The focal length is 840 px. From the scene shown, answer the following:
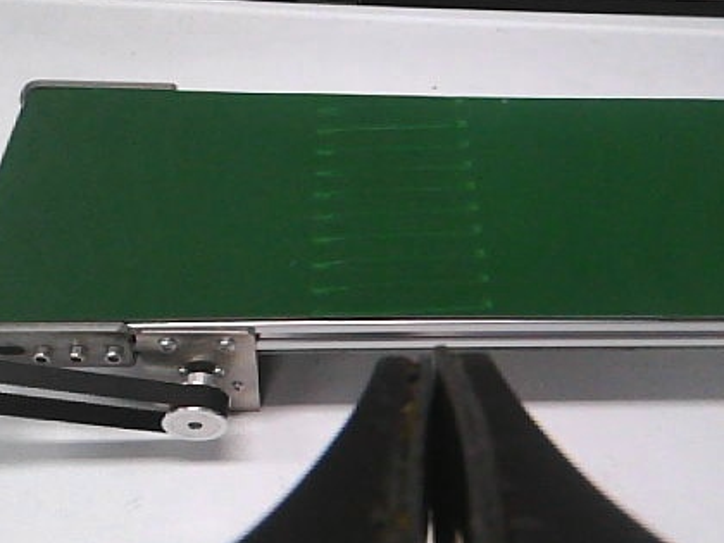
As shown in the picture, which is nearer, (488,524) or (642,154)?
(488,524)

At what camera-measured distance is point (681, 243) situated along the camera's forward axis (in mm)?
394

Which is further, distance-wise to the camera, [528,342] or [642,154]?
[642,154]

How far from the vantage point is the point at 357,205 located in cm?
40.7

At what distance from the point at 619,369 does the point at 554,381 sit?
3.6cm

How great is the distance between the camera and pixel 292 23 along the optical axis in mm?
605

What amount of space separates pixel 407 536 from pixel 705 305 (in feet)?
1.09

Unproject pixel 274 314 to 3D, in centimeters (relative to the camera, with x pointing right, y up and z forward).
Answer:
(-3.7, -1.8, 36.8)

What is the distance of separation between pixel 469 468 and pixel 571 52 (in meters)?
0.55

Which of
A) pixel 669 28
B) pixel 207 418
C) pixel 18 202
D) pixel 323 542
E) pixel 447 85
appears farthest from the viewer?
pixel 669 28

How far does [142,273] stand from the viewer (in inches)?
15.00

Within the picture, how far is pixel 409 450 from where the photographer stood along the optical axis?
92 millimetres

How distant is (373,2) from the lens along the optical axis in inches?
24.73

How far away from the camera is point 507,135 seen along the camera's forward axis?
1.436ft

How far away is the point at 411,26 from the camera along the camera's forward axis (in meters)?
0.61

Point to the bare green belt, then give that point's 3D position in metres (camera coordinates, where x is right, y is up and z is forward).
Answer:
(564, 205), at (0.099, 0.032, 0.408)

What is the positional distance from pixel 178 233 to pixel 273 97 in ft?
0.34

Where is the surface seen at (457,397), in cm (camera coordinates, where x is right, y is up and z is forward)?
(1.2, -1.5, 10.4)
